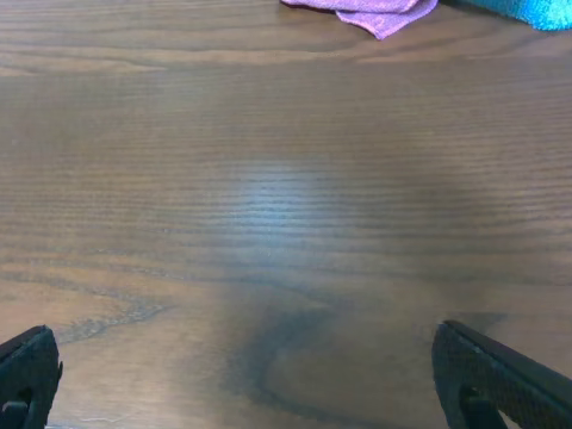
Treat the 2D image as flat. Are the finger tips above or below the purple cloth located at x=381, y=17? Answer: below
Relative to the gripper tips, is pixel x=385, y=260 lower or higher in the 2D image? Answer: higher
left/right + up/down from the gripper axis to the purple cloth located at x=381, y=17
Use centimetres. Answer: right by 10.7 centimetres, up by 8.5 centimetres
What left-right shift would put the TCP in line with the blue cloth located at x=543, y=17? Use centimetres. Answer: right by 21.6 centimetres
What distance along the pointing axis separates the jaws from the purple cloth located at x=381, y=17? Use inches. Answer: around 9.9 inches
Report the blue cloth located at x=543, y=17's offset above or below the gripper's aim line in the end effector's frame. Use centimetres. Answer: up by 8.5 centimetres
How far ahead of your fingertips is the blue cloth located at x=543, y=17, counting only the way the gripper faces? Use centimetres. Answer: around 23.5 centimetres
